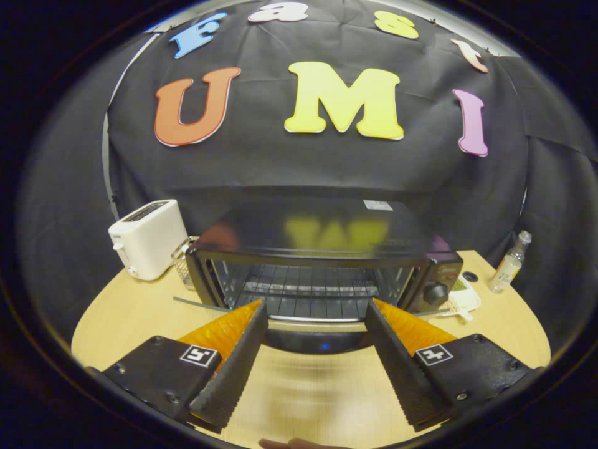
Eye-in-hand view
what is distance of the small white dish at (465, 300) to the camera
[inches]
11.7

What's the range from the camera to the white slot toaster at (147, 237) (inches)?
14.6

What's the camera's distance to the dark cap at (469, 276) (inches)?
14.9

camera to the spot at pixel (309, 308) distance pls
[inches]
12.0

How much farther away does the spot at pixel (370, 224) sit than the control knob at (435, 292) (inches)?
3.4

